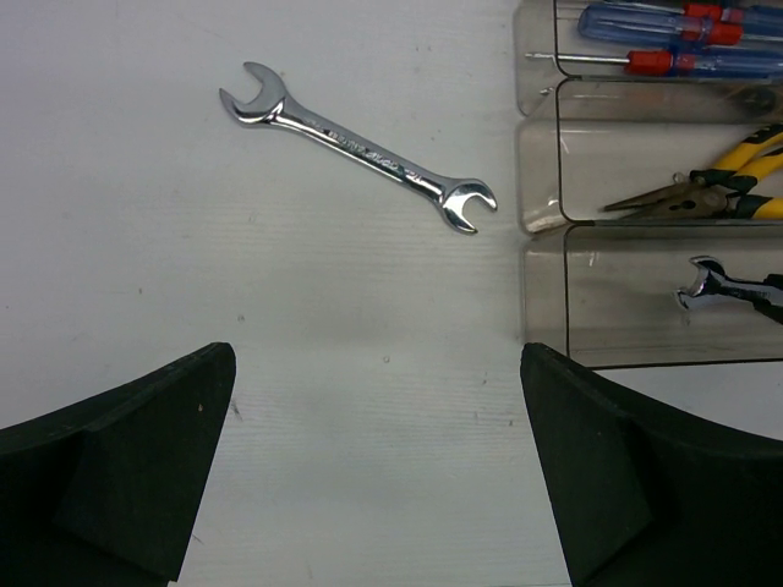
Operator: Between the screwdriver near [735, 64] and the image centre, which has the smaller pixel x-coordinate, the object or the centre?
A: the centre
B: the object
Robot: A
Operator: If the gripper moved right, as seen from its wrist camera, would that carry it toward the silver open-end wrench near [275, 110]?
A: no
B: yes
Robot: A
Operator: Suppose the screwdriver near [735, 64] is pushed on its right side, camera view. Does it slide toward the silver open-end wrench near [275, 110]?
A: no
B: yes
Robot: B
